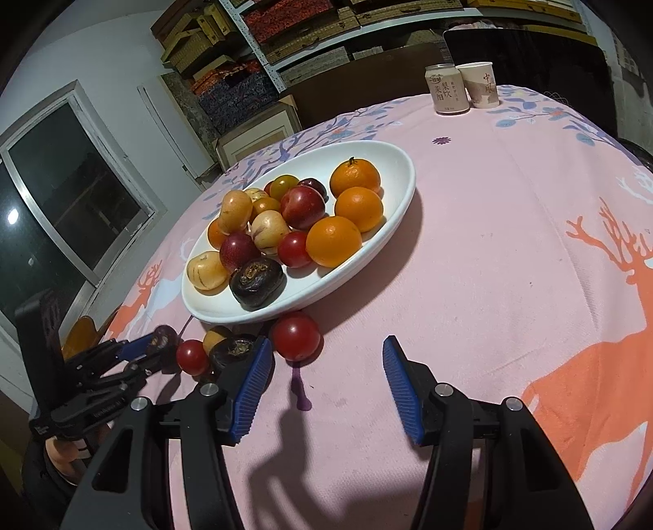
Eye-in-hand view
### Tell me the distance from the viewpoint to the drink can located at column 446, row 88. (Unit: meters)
0.287 m

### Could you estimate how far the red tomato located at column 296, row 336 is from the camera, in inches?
5.5 in

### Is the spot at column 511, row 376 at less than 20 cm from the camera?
yes

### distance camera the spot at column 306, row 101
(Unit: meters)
1.107 m

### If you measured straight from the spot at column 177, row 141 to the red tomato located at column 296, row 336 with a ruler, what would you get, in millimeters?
1687 mm

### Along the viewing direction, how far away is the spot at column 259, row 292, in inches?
7.0 in

